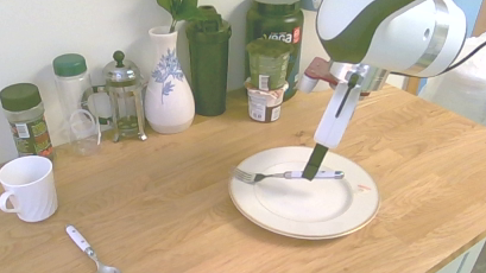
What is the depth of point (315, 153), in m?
0.748
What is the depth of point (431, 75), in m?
0.568
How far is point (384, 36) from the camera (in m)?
0.509
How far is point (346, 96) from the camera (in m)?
0.609
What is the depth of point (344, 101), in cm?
61.0
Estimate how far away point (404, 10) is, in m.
0.465
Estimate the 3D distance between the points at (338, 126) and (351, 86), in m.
0.055
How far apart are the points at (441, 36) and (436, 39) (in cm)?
0.7
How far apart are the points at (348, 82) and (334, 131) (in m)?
0.068
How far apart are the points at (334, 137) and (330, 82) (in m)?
0.103
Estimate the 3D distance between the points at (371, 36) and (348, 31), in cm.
2.5
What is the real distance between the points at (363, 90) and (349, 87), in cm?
5.5
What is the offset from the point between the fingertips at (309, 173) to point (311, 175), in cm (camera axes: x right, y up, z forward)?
0.2, -0.2, -1.0
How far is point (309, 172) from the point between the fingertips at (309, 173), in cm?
1.1
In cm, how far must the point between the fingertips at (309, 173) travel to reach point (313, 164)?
2.8
